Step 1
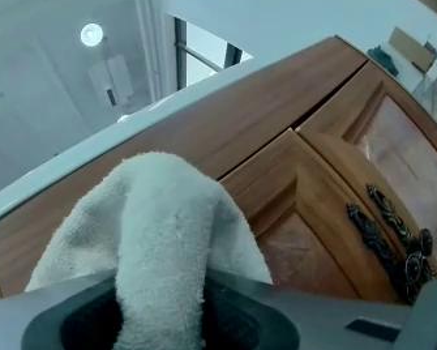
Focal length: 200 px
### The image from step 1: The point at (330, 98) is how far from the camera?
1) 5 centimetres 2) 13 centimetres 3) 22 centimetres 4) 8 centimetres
3)

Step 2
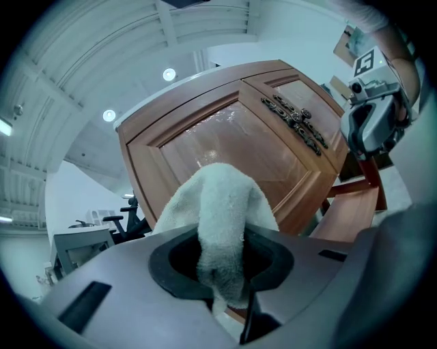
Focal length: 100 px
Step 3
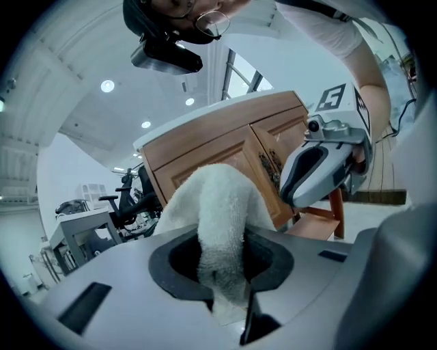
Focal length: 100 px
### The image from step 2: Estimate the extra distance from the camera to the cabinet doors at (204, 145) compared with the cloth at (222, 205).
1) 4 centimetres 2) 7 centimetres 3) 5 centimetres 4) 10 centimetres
2)

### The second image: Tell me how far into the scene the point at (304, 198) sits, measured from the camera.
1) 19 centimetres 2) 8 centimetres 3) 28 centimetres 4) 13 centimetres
4)

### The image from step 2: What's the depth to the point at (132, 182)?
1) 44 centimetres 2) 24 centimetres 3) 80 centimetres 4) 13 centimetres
4)

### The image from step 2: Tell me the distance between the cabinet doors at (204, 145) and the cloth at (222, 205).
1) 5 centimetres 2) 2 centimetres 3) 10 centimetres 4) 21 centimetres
3)

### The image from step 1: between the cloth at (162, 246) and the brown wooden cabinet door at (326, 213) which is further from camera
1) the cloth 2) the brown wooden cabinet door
2)

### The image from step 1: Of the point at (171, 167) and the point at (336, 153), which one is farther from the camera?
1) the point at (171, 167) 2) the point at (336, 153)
2)

